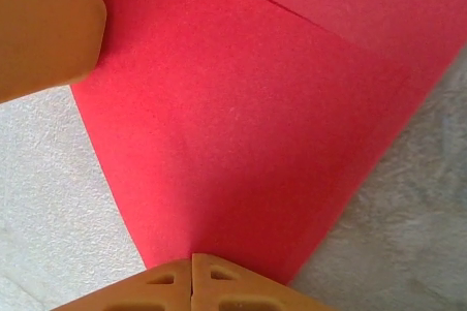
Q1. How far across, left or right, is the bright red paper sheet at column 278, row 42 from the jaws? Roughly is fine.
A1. Should be 13 mm to the right.

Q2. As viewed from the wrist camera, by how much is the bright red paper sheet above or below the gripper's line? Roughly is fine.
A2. A correction of 55 mm up.

